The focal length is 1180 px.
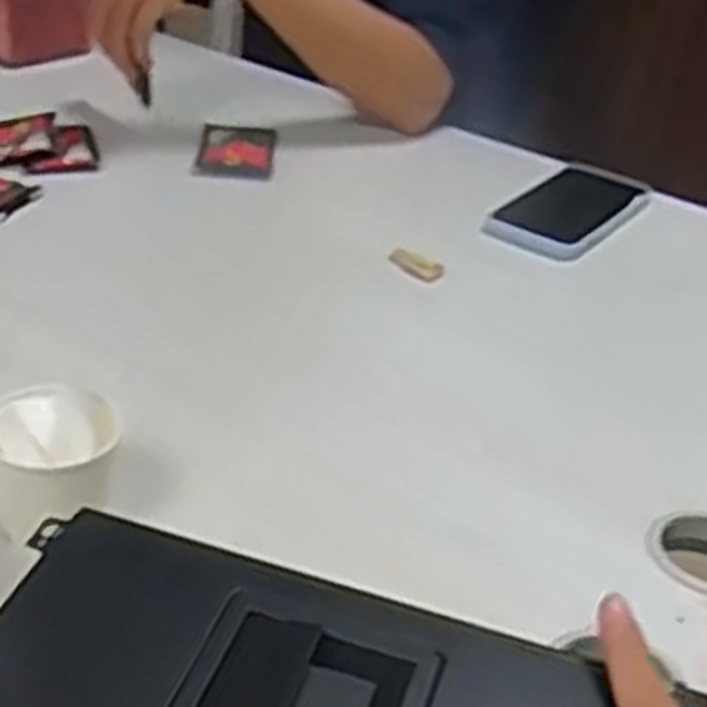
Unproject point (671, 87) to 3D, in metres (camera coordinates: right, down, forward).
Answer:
(0.480, -0.403, 1.855)

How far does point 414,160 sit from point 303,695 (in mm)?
689

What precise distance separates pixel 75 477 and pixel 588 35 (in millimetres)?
1535

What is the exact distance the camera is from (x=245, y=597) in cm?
44.7

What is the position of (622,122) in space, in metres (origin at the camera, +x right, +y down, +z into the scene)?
(0.417, -0.360, 1.897)

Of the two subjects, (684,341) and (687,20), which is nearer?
(684,341)

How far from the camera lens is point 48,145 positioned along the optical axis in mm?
998

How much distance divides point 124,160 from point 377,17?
0.254 m

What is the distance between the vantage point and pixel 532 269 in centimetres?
92.4

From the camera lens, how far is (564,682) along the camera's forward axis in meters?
0.431

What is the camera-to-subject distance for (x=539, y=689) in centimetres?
42.6

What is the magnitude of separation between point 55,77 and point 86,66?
0.112 ft

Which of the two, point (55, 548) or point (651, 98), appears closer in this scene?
point (55, 548)

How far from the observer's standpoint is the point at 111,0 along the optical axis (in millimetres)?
974

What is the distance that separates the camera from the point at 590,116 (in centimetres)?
191.8

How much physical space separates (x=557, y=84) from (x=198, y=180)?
42.10 inches

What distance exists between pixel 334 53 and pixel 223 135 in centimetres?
12.3

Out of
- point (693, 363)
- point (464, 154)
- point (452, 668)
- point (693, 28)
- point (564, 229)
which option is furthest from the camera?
point (693, 28)

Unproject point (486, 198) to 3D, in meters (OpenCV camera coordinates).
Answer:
(0.109, -0.128, 0.996)

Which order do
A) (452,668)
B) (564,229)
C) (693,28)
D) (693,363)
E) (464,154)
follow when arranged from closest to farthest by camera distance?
(452,668) → (693,363) → (564,229) → (464,154) → (693,28)

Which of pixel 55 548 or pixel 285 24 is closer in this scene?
pixel 55 548

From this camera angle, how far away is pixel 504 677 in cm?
43.0

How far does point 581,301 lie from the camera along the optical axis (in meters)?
0.899
